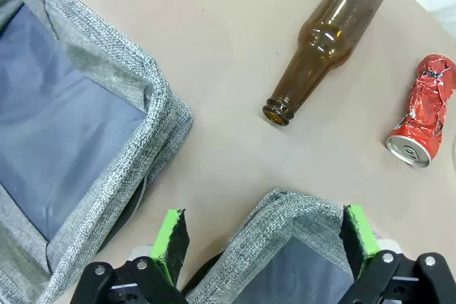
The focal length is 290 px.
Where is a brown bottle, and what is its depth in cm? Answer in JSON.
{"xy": [323, 42], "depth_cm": 25.3}
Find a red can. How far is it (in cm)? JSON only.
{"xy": [423, 109], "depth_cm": 27.4}
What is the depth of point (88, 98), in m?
0.250
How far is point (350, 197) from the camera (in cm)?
28.0
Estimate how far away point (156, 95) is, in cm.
16.0
